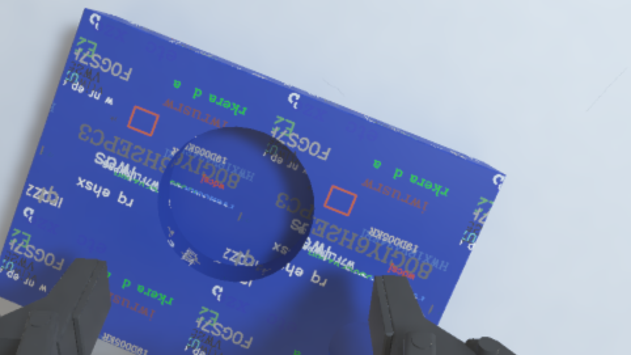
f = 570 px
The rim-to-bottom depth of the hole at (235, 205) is 0.6 inches.
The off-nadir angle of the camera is 11 degrees.
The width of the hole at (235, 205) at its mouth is 1.9 inches.
